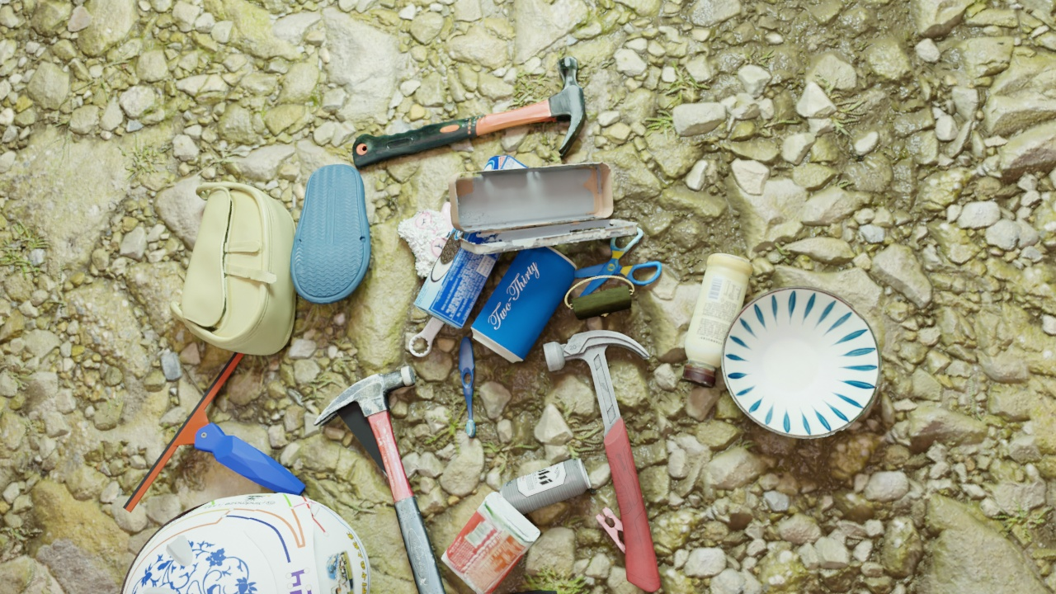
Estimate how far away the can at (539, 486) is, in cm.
93.4
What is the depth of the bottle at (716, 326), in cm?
93.4
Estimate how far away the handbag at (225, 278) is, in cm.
102.7
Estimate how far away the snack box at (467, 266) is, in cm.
97.7
